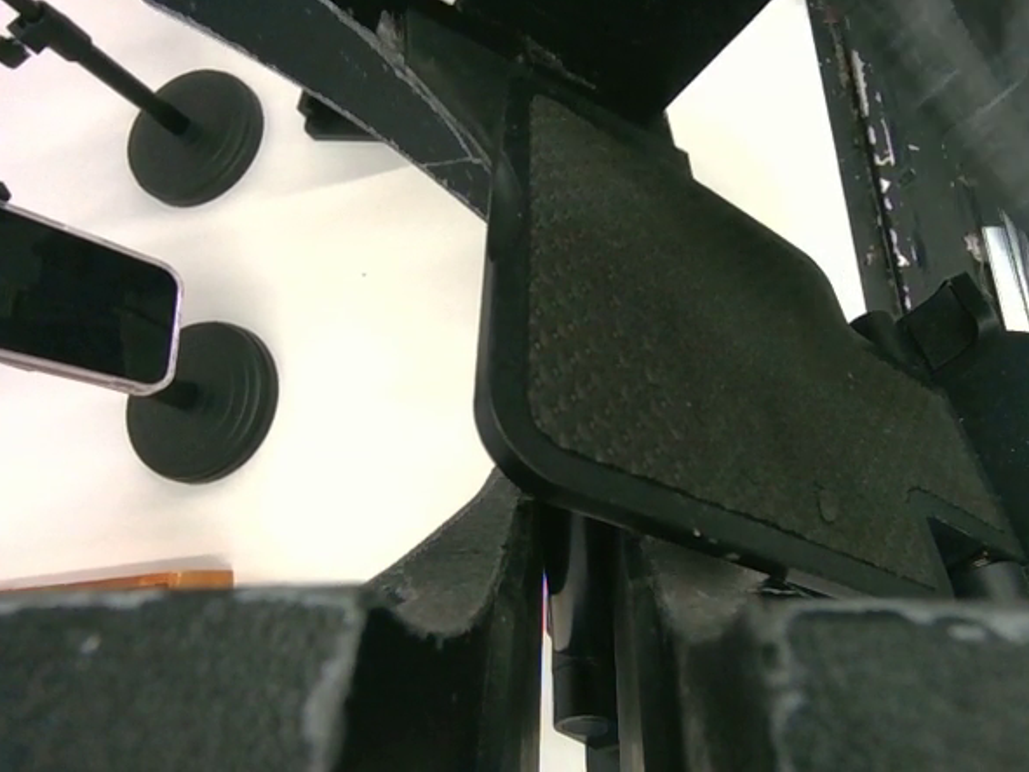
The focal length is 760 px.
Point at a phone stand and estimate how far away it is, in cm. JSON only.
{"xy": [197, 424], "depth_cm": 49.9}
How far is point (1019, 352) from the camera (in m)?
0.14
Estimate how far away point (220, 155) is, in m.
0.56
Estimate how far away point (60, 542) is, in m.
0.52
